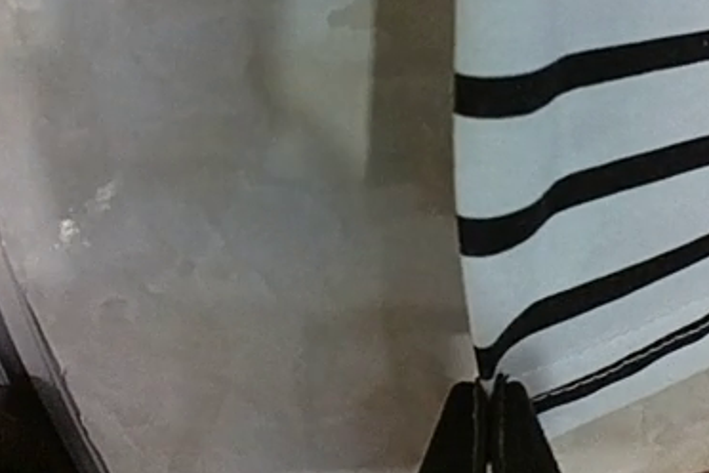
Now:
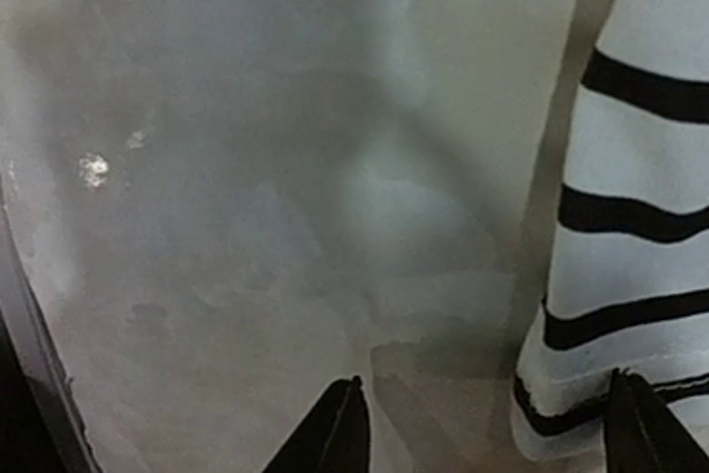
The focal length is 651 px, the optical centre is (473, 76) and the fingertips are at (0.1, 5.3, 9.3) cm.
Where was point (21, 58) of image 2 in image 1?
[3, 135]
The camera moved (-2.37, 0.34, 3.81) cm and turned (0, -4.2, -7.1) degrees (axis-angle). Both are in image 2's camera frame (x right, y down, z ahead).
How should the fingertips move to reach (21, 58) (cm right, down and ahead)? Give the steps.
Match in image 1: (3, 135)
Lens distortion: too large to triangulate
Depth by eye: about 8.3 cm
Right of the camera: about -6.9 cm
Down from the camera: about -0.3 cm
From the fingertips = (right, down, depth) - fingertips = (-6.9, -0.3, 8.3) - (0.1, 5.3, 9.3) = (-7.0, -5.6, -1.0) cm
Between the fingers? no
